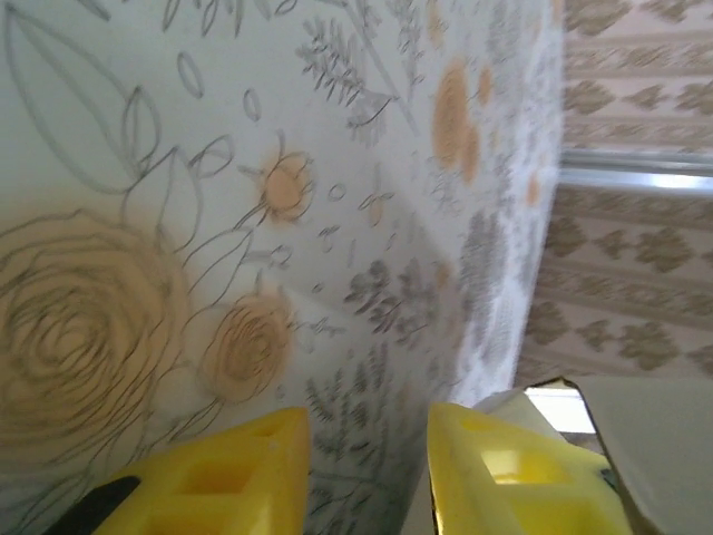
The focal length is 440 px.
Give the 3D distance separating pixel [654, 341] and pixel [445, 437].
Roughly 25 in
How far away from the viewer does pixel [264, 130] sit?
Roughly 4 in
what depth is pixel [533, 315] at
Roughly 26 in
Find the real distance, not the image one, between pixel [264, 130] and pixel [533, 315].
Roughly 25 in
Please give distance of pixel [425, 107] from pixel [453, 305].
Roughly 5 in
Of pixel [654, 341] and pixel [453, 305], which lies nearer to the camera?
Pixel [453, 305]
